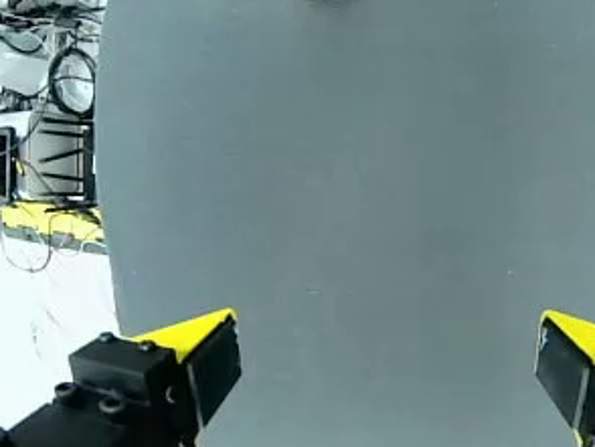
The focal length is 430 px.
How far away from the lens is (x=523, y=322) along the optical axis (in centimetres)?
31.1

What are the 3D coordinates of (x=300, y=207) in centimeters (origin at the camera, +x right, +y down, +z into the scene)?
(0.2, -1.3, 33.6)

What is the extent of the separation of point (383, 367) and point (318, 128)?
204 millimetres

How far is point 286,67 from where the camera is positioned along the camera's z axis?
1.060 ft

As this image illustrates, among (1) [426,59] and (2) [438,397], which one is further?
(2) [438,397]

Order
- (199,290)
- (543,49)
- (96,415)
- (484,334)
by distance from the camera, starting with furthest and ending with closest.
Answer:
(199,290) → (484,334) → (543,49) → (96,415)

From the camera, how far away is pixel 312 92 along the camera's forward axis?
0.321m

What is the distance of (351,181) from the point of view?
324mm

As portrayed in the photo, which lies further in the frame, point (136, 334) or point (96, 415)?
point (136, 334)

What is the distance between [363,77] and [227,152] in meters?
0.125

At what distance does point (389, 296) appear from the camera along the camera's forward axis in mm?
331

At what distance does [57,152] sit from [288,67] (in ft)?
3.214

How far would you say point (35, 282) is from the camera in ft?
4.666

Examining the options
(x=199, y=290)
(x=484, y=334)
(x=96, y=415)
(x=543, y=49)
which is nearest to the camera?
(x=96, y=415)

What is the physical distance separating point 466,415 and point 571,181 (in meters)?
0.225

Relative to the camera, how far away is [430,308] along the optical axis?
1.068 ft

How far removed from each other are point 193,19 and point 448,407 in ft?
1.332

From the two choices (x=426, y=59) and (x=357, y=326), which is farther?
(x=357, y=326)

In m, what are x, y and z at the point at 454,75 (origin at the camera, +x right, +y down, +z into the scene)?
(0.119, -0.112, 0.295)

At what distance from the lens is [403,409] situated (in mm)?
344

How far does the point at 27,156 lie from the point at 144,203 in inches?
32.16

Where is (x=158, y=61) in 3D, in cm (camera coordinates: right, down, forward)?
(-12.9, -13.7, 34.8)

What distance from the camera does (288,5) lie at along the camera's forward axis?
31.6 cm
